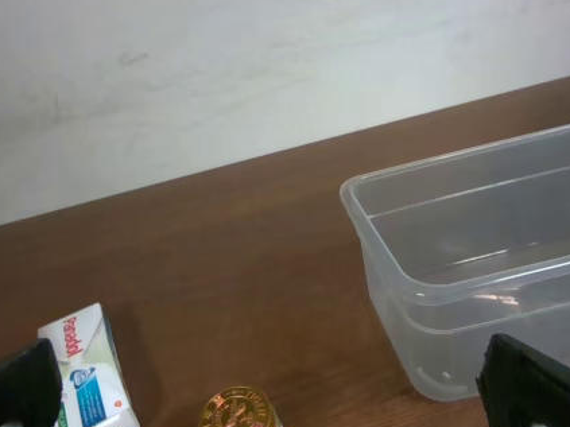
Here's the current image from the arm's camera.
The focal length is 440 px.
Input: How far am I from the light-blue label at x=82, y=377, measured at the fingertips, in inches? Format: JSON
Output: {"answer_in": 9.8}
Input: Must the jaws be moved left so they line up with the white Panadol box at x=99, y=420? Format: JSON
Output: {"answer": true}
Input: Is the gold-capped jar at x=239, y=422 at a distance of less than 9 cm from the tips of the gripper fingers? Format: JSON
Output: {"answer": false}
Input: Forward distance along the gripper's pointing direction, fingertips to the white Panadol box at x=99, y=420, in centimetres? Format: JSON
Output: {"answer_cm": 10.9}
